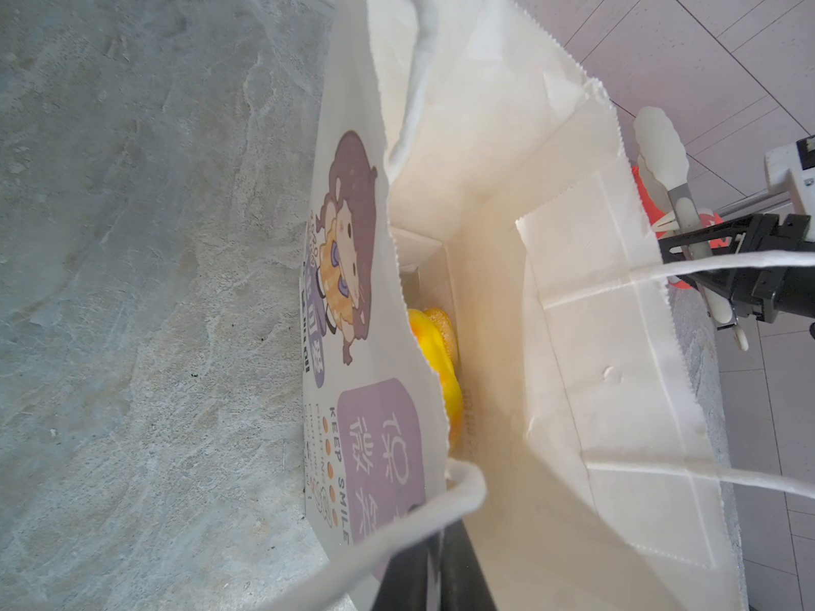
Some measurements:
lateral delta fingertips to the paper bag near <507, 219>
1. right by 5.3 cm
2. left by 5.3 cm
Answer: 1.
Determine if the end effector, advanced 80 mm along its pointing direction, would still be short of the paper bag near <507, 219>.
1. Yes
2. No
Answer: 1.
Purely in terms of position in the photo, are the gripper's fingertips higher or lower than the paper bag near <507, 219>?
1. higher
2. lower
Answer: 2.
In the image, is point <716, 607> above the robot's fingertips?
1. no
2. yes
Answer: 1.
